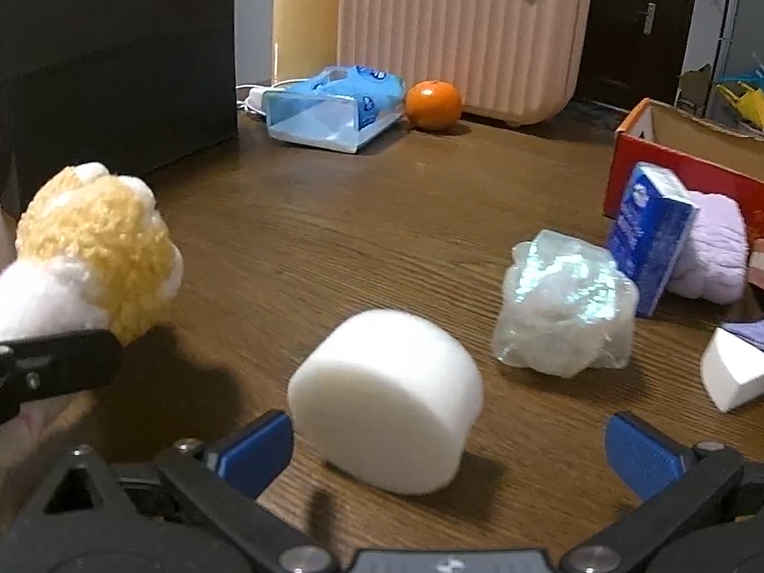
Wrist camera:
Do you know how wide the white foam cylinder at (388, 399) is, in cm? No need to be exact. roughly 5 cm
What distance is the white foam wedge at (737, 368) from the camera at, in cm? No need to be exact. It's roughly 21 cm from the lens.
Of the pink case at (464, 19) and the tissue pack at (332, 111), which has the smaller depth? Going with the tissue pack.
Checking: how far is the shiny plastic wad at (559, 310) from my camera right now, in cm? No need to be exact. Roughly 19 cm from the viewpoint.
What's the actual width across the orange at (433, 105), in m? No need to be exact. About 0.06 m, judging by the image.
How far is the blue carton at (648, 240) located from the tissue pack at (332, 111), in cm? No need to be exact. Approximately 31 cm.
